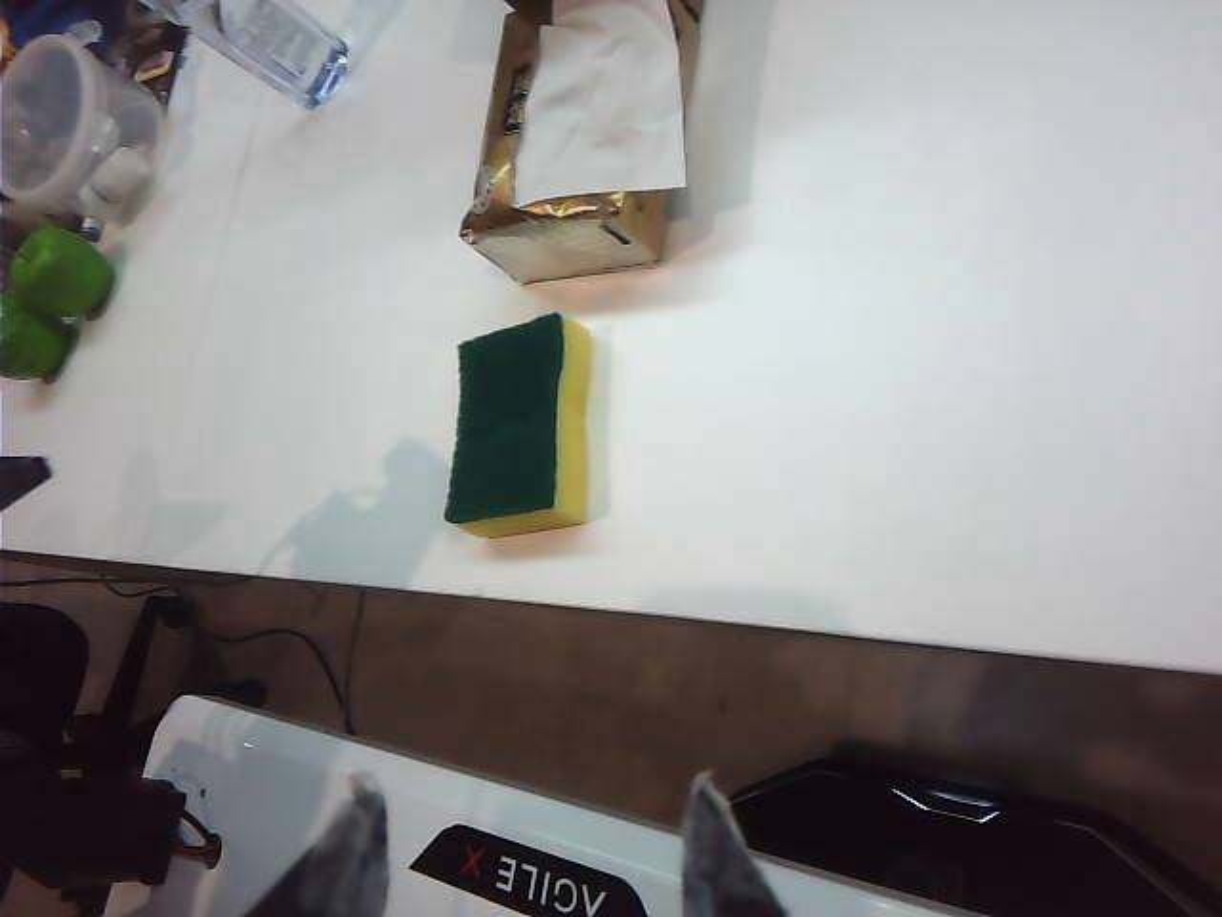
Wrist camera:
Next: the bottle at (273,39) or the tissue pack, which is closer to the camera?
tissue pack
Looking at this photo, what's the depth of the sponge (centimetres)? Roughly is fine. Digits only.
42
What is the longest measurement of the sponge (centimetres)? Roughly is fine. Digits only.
11
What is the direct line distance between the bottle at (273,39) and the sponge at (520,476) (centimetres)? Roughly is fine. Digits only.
44
